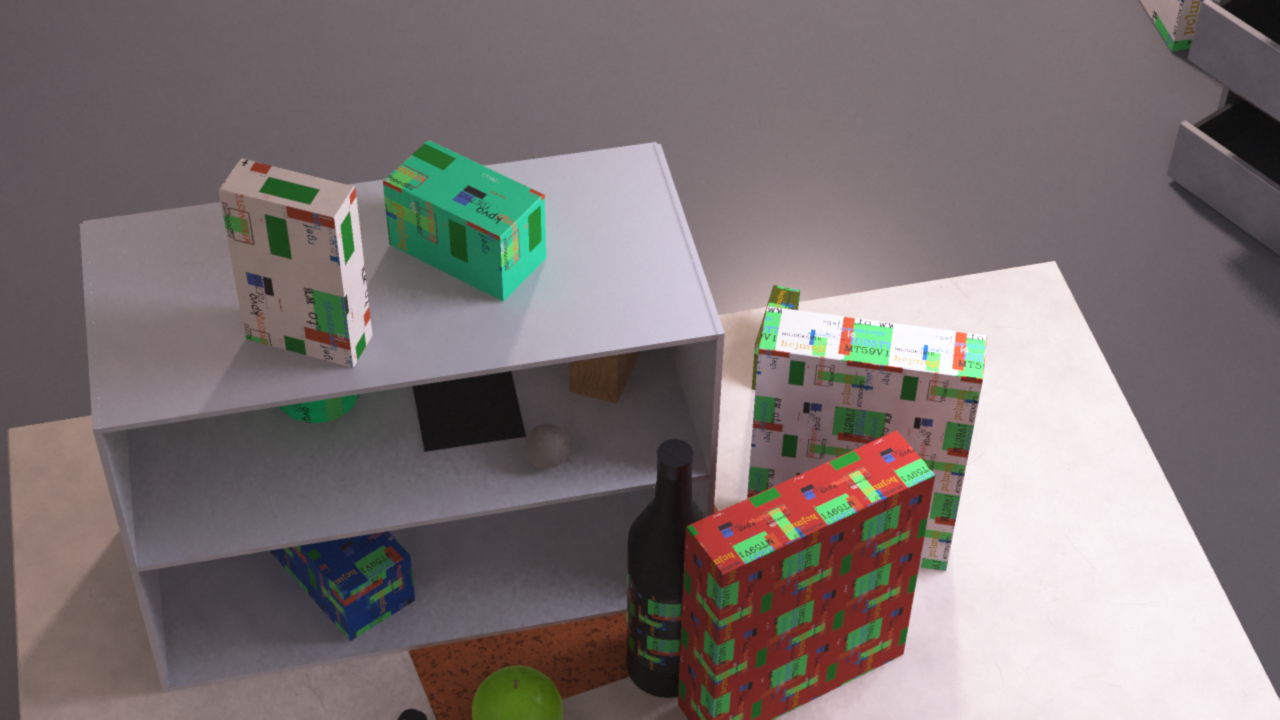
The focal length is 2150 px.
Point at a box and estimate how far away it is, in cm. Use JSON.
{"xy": [865, 399], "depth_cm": 190.4}
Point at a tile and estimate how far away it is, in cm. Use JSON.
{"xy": [468, 411], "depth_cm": 194.2}
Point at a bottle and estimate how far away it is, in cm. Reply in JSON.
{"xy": [660, 574], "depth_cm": 182.6}
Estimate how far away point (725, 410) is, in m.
2.198
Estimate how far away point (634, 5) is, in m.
3.657
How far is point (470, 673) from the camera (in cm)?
197.6
